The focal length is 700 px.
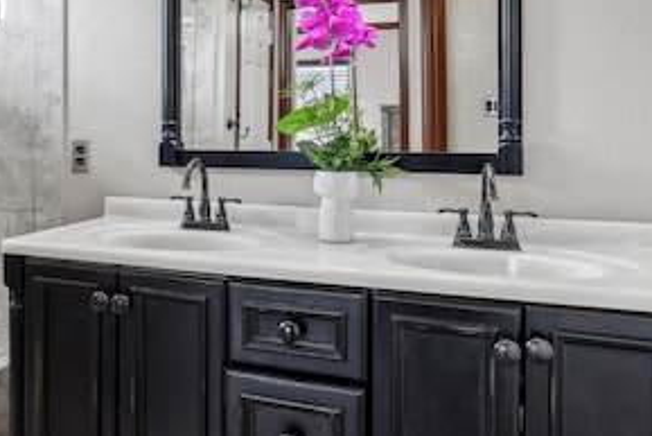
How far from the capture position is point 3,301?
90.1 inches

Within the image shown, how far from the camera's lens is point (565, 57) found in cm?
190

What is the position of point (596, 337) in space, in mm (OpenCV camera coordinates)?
(447, 196, 1376)

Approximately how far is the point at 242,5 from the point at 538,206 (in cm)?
98

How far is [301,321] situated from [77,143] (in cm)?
119

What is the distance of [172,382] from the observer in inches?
62.3

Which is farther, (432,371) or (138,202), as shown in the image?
(138,202)

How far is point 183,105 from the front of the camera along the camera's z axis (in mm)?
2152

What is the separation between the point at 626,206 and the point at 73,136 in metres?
1.63

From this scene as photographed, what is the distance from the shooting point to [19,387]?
1.67 m

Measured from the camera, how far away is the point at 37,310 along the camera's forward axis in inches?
64.8

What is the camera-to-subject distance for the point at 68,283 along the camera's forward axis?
162 centimetres

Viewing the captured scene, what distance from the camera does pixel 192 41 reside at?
6.93 feet

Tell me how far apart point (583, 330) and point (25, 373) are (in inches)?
48.1

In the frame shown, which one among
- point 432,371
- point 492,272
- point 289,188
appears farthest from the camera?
point 289,188

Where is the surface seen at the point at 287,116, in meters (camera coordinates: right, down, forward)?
(-0.12, -0.29, 2.01)

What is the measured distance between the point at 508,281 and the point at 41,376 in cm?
108

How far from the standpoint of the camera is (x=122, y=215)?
219cm

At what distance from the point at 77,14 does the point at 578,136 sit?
155 cm

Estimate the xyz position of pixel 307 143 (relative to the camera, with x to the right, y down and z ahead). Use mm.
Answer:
(-55, -202, 1899)

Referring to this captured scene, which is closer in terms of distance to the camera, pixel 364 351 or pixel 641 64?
pixel 364 351

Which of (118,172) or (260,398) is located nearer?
(260,398)

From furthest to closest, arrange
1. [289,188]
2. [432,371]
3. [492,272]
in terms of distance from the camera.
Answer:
[289,188]
[492,272]
[432,371]
